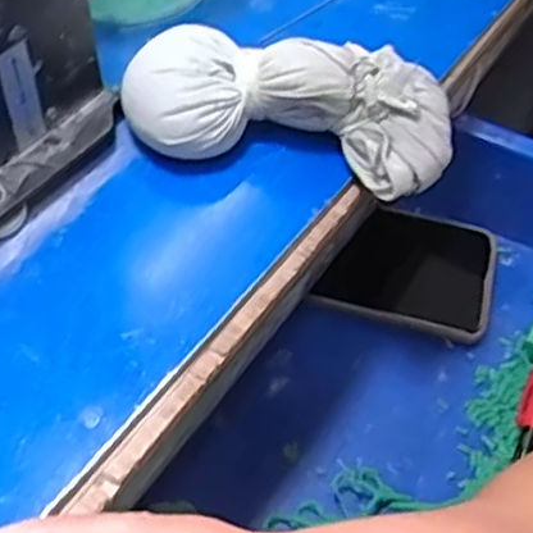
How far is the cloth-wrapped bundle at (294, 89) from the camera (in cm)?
35.2
